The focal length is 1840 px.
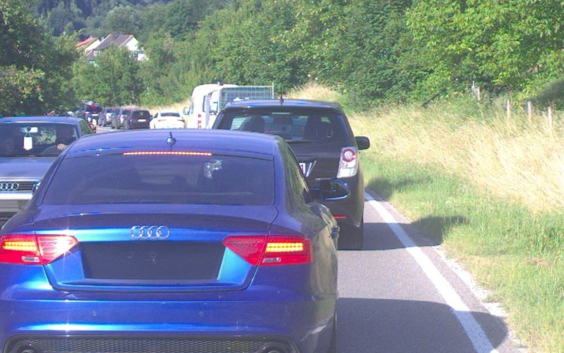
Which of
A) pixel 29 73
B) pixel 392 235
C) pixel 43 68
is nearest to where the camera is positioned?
pixel 392 235

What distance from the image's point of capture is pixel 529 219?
2102cm

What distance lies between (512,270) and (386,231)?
606cm

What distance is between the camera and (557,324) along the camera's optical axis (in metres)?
12.5

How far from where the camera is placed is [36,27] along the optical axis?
49.9 metres

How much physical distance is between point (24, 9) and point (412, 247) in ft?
104

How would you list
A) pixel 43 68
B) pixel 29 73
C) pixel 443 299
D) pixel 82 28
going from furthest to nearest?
pixel 82 28 → pixel 43 68 → pixel 29 73 → pixel 443 299

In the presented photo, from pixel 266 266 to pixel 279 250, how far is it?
0.34ft

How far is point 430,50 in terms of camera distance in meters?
62.6

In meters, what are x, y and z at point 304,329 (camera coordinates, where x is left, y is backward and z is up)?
(-0.11, -8.80, -0.73)

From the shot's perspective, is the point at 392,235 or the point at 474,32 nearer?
the point at 392,235

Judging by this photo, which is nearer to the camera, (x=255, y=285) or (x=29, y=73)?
(x=255, y=285)

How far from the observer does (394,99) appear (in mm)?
75287

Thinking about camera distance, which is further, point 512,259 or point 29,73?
point 29,73

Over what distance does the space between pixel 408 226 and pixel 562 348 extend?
42.1 feet

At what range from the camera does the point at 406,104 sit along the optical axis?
70.2 m

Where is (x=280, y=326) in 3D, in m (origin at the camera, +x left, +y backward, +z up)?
(0.01, -8.80, -0.71)

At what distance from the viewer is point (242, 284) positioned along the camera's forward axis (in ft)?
28.9

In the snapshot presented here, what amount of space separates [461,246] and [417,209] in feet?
24.4

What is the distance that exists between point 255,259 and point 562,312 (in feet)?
16.1

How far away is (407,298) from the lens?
14.9 m

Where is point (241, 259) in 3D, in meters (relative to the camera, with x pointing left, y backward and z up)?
(0.19, -8.83, -0.39)

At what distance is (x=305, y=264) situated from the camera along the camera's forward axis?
350 inches
